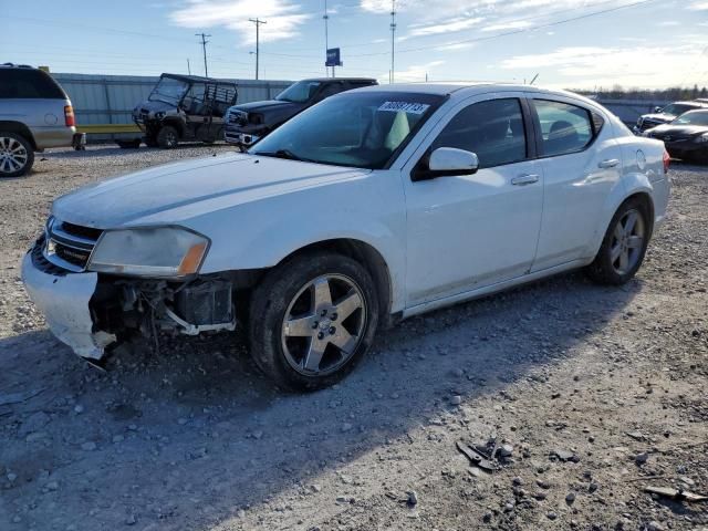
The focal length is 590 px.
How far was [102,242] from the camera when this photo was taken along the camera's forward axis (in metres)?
2.86

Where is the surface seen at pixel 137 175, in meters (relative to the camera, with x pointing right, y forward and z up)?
(-1.35, 3.68, 0.56)

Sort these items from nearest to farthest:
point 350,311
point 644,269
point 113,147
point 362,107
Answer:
1. point 350,311
2. point 362,107
3. point 644,269
4. point 113,147

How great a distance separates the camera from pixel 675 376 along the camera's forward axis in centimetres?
358

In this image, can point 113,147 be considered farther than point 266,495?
Yes

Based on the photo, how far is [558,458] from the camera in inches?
108

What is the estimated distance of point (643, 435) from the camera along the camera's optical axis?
9.67 feet

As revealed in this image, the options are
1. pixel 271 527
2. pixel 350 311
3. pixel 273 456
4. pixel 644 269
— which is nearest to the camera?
pixel 271 527

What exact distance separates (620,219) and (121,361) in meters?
3.96

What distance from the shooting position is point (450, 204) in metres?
3.58

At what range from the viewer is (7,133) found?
1041 cm

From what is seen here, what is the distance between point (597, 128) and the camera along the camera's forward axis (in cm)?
477

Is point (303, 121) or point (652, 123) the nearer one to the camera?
point (303, 121)

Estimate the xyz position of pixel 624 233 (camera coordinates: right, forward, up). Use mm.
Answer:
(2308, 5043, 269)

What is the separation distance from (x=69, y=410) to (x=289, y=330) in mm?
1219

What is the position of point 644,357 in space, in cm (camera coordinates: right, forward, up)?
(188, 382, -60)

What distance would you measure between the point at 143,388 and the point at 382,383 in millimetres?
1352

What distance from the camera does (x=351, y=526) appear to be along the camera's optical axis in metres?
2.33

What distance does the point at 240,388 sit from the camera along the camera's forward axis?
3.33 m

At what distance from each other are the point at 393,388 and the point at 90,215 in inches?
74.0

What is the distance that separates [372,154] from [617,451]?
211cm

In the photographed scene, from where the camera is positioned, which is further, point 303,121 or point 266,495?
point 303,121

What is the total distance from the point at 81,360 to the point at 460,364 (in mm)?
2318
